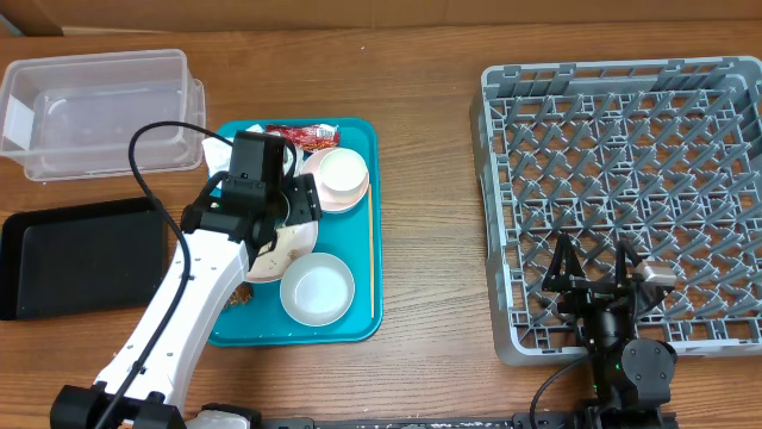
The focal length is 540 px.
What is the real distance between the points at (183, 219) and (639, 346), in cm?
50.2
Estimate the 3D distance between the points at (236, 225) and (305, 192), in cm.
19.6
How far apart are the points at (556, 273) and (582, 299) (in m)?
0.06
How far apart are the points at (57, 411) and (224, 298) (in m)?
0.17
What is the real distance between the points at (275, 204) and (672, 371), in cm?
48.1
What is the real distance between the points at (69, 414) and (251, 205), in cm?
24.7
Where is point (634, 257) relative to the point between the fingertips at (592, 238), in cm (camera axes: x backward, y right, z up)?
1.5, 5.0, -2.5
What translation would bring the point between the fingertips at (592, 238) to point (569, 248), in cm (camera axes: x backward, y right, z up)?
3.8, -4.4, -1.1
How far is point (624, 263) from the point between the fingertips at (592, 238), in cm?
6.0
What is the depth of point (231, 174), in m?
0.61
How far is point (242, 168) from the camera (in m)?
0.60
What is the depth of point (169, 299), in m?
0.48
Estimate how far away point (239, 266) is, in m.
0.54
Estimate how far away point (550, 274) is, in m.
0.73
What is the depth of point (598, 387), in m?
0.66
